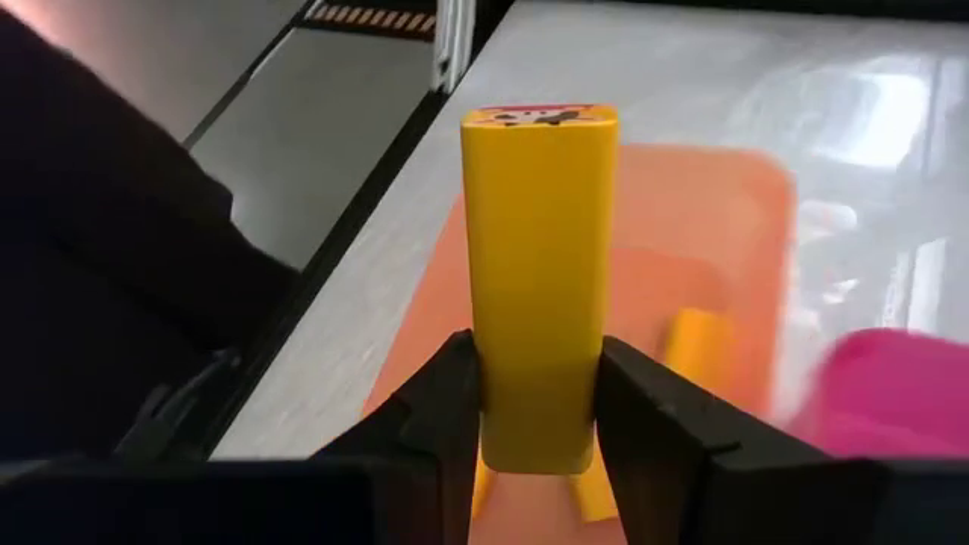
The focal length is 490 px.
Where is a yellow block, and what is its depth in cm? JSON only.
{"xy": [536, 149], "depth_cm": 7.2}
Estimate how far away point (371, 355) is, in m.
0.275
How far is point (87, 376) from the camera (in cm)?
25.5
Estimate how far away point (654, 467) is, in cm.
7.3
